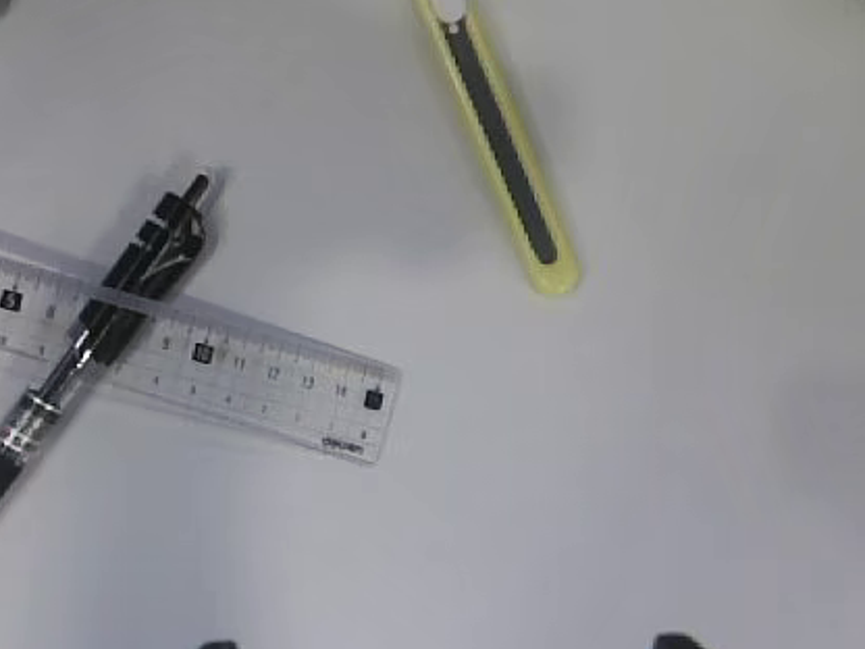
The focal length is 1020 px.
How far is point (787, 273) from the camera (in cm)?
31.2
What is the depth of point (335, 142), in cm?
29.0
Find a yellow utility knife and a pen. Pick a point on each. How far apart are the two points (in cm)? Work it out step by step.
Yellow utility knife: at (508, 154), depth ≈ 29.1 cm
Pen: at (165, 248), depth ≈ 27.8 cm
Offset across the image ≈ 9.8 cm
Depth offset = 29.1 - 27.8 = 1.3 cm
Total distance = sqrt(offset across the image^2 + depth offset^2) = sqrt(9.8^2 + 1.3^2) = 9.9 cm
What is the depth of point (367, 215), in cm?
29.3
